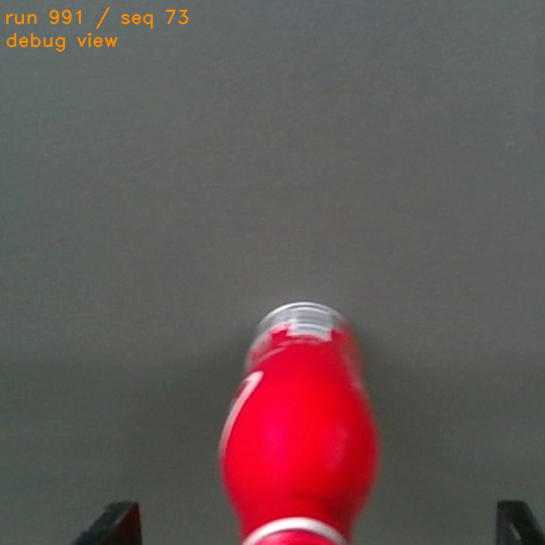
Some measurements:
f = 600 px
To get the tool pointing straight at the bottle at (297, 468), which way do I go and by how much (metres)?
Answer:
Left: 0.005m; up: 0.003m
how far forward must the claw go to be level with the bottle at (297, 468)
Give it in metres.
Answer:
0.022m
